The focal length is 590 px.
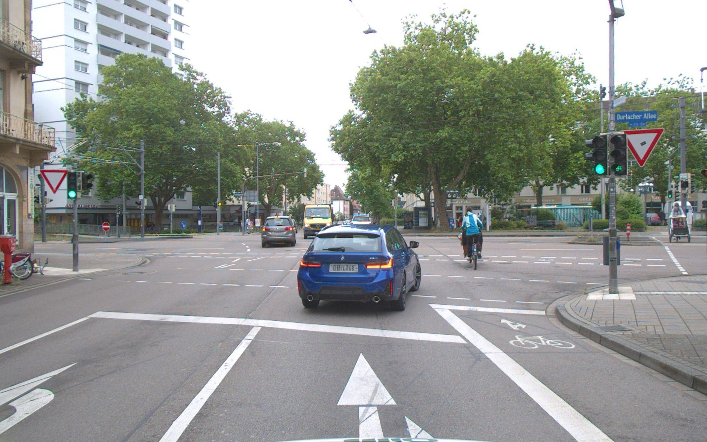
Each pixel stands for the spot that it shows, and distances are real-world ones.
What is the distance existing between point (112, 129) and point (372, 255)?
71485 millimetres

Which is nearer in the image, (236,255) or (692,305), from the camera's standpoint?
(692,305)

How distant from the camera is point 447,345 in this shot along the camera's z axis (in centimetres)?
738

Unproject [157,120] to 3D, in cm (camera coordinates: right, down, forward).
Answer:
(-2334, -1064, 6884)

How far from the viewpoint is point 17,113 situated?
26.3m

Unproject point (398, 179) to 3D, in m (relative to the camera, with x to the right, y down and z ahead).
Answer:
(4.90, -4.56, 74.99)

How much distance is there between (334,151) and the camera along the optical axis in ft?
198

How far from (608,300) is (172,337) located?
308 inches

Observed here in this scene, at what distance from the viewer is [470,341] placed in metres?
7.62

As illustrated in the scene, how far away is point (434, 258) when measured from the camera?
21527 millimetres

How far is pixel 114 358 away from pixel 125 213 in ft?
245

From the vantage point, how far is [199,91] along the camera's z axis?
2943 inches

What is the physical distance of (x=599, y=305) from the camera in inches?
406

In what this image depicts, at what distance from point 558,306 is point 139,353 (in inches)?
280

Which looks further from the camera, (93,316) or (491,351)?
(93,316)

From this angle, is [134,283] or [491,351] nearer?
[491,351]

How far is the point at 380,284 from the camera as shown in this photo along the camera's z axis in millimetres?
9455

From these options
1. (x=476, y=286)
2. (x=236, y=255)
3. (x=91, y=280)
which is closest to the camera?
(x=476, y=286)

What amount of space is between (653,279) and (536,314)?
6711 mm

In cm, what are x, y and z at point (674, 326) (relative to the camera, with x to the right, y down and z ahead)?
(415, 136, 782)

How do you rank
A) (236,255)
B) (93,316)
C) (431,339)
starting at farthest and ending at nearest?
(236,255)
(93,316)
(431,339)

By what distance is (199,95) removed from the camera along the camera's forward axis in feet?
245

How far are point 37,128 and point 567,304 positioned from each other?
79.4ft
